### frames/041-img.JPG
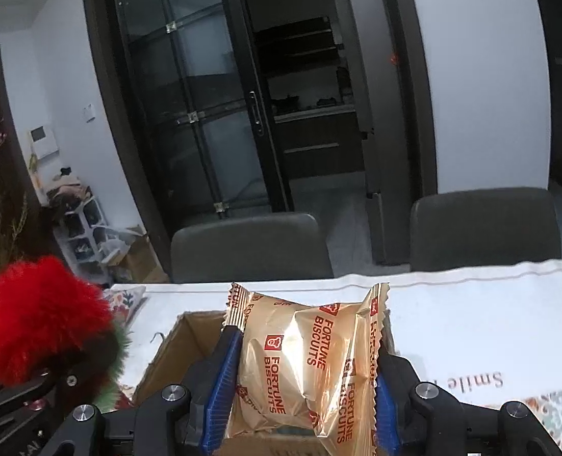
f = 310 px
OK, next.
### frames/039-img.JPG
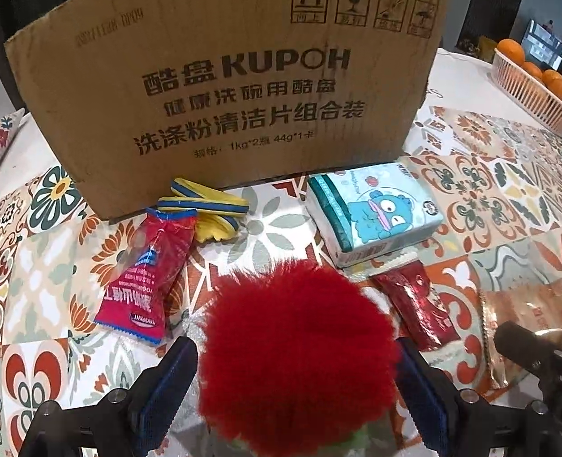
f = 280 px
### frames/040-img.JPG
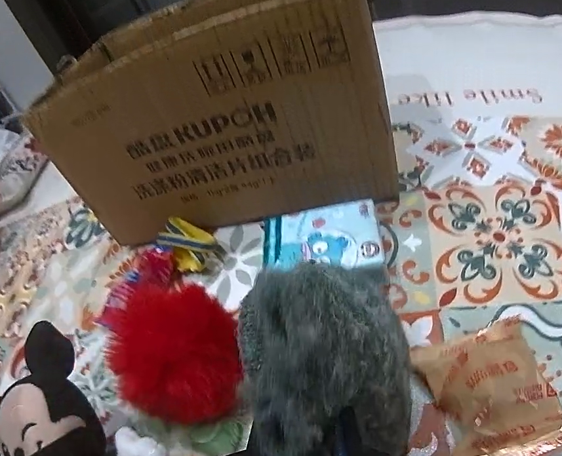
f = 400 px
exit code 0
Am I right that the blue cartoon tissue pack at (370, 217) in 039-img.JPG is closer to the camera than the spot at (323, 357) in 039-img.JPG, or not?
no
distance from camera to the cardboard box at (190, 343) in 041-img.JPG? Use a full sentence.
As far as I can tell, the cardboard box at (190, 343) in 041-img.JPG is 0.35 m from the camera.
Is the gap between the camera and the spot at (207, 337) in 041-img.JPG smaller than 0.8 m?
yes
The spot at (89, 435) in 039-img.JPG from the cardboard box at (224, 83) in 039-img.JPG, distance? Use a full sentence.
In the real scene, the spot at (89, 435) in 039-img.JPG and the cardboard box at (224, 83) in 039-img.JPG are separated by 0.15 m, point to point.
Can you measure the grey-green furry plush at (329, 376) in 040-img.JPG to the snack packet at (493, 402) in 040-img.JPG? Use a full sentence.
Measured in 3D, the distance from the grey-green furry plush at (329, 376) in 040-img.JPG to the snack packet at (493, 402) in 040-img.JPG is 0.09 m.
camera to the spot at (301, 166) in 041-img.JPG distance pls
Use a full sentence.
The spot at (301, 166) in 041-img.JPG sits 3.31 m from the camera.
